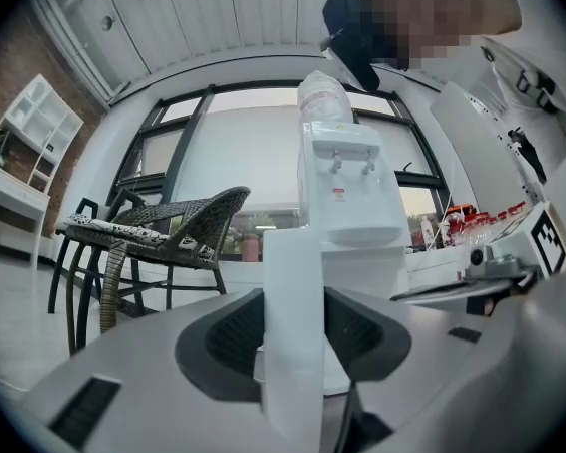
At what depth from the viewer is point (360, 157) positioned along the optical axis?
1.453ft

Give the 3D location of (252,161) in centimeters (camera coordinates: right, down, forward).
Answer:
(-26.7, -55.7, 121.2)

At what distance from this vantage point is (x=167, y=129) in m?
1.379

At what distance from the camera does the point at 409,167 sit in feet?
3.702

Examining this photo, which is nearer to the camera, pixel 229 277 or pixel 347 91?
pixel 229 277

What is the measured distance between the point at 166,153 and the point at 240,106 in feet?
3.314

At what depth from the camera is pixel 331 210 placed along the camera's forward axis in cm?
40.0

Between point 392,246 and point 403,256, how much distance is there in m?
0.085

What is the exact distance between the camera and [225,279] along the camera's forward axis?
0.647m

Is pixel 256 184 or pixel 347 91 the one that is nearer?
pixel 256 184

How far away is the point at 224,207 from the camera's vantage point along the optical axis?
0.329 metres

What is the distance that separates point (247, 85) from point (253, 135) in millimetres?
1025

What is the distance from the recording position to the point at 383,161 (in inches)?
16.24

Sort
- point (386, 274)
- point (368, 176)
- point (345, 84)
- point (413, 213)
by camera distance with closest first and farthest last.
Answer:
point (386, 274)
point (368, 176)
point (413, 213)
point (345, 84)

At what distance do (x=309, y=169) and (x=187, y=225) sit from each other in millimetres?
334

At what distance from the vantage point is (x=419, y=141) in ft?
3.795

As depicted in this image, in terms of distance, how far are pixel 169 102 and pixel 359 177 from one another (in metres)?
2.844

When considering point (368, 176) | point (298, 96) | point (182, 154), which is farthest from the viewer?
point (182, 154)

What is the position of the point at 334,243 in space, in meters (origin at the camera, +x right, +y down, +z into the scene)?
(0.122, 0.041, 0.344)

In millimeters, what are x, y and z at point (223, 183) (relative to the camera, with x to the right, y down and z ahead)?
(-497, -352, 1177)

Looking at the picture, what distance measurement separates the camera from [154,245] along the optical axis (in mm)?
217

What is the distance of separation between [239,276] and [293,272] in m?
0.624

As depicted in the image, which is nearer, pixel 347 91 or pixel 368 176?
pixel 368 176
